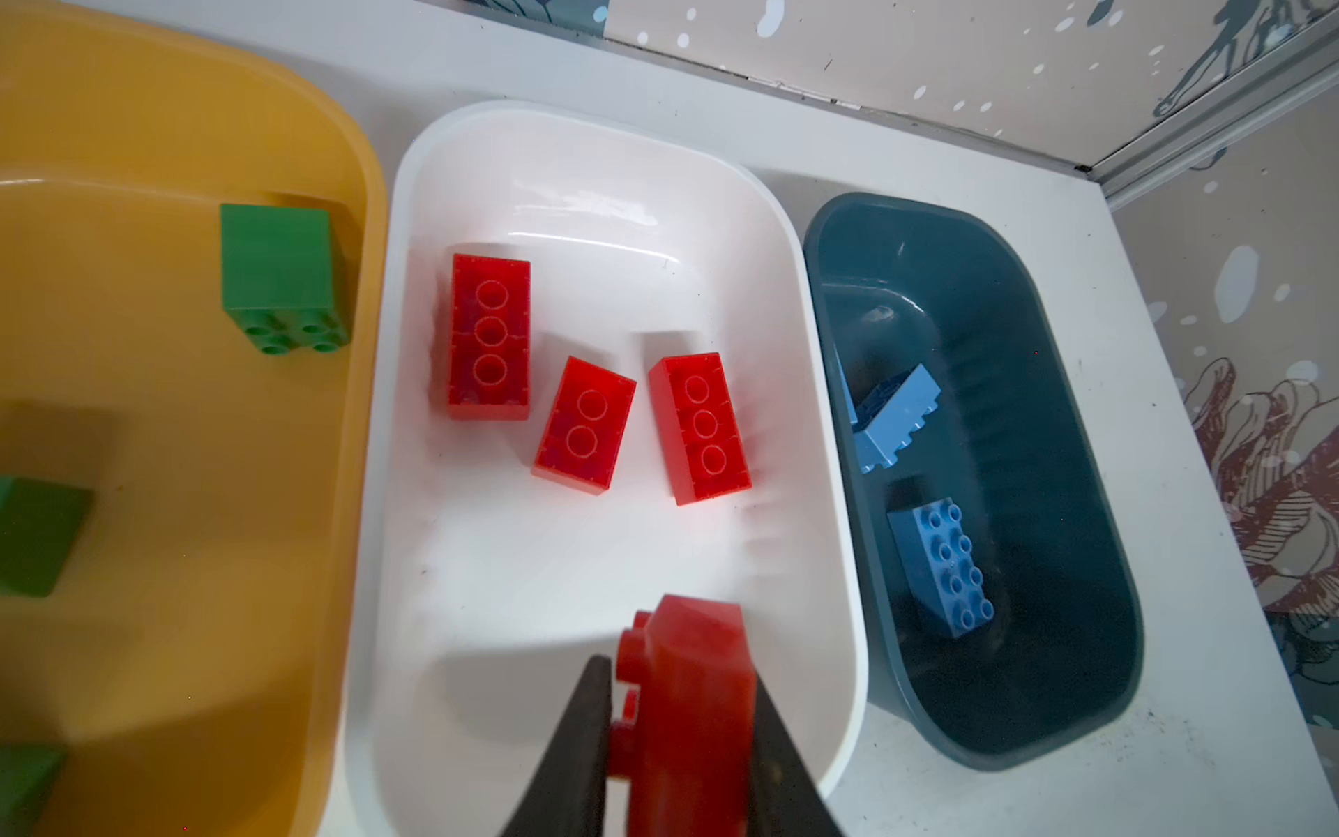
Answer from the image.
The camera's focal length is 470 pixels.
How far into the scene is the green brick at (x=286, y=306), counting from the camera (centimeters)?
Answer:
Estimated at 16.3 centimeters.
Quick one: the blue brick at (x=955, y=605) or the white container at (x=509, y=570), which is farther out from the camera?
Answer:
It's the blue brick.
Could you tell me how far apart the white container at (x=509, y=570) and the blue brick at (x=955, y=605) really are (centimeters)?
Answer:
About 22.7 centimeters, straight-line.
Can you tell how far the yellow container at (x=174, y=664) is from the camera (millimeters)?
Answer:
Maybe 152 millimeters.
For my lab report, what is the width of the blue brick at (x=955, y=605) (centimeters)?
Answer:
Roughly 3.7 centimeters.
